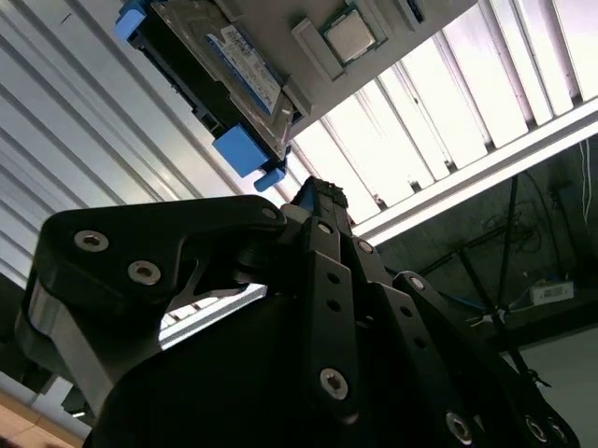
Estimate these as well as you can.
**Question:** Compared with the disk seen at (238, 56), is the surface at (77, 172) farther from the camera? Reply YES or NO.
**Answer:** YES

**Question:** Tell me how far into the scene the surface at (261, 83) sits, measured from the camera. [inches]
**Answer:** Roughly 10.2 inches.

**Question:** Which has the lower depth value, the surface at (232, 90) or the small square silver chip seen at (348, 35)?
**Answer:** The surface at (232, 90) is the nearer one.

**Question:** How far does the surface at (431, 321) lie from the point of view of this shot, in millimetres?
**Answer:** 106 millimetres or so.

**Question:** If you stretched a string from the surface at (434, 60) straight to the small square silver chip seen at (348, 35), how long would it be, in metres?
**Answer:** Looks like 0.083 metres.

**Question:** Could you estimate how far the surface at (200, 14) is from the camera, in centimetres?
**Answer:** The surface at (200, 14) sits about 22.8 centimetres away.

